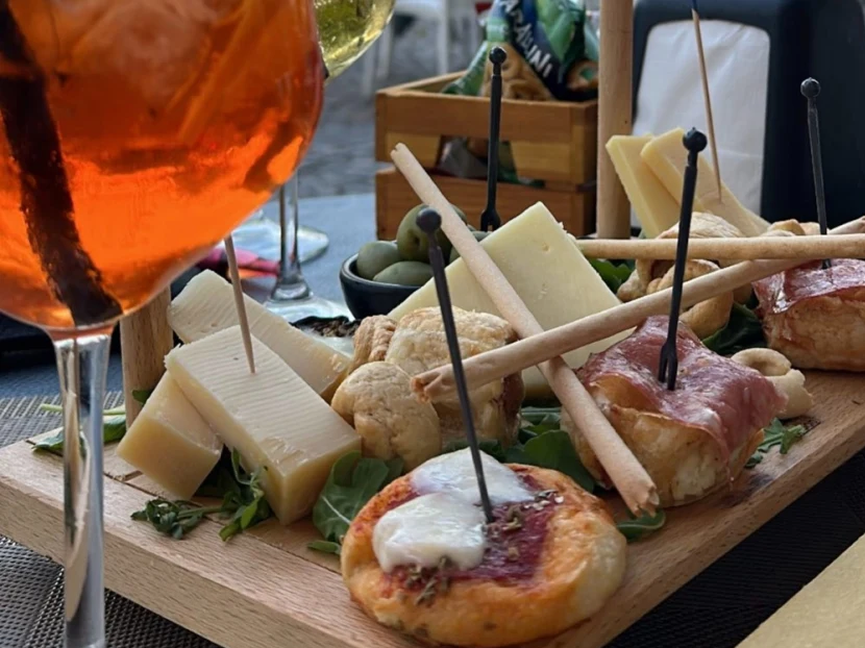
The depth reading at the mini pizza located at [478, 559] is 0.455 m.
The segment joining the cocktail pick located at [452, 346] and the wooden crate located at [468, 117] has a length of 0.638 m.
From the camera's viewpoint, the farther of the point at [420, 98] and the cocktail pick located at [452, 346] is the point at [420, 98].
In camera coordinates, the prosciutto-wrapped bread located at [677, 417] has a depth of 0.515 m.
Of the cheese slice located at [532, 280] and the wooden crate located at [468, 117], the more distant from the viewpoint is the wooden crate.
